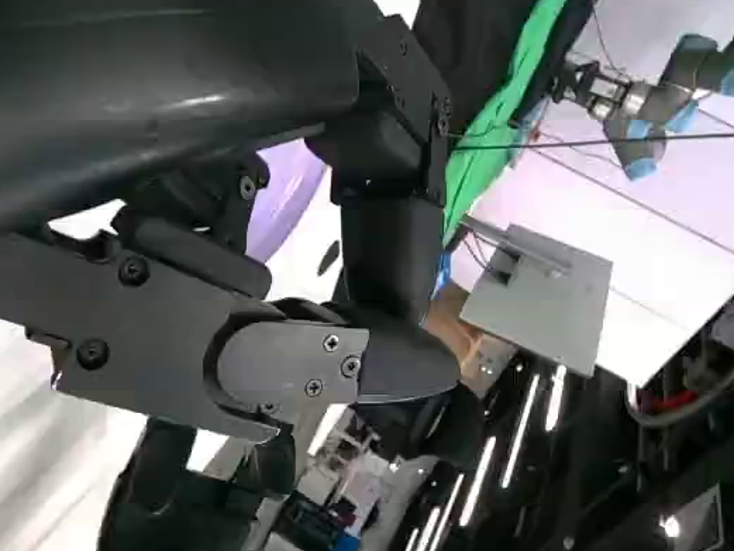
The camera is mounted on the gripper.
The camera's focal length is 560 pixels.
Question: Depth difference? the surface at (x=588, y=455) vs. the surface at (x=676, y=19).
Options: 4.6 feet | 8.2 feet
Answer: 8.2 feet

Question: The surface at (x=689, y=495) vs the surface at (x=688, y=162), which is nearer the lens?
Options: the surface at (x=688, y=162) | the surface at (x=689, y=495)
Answer: the surface at (x=688, y=162)

Question: Tell me: the surface at (x=469, y=169) or the surface at (x=693, y=154), which is nearer the camera?
Options: the surface at (x=469, y=169) | the surface at (x=693, y=154)
Answer: the surface at (x=469, y=169)

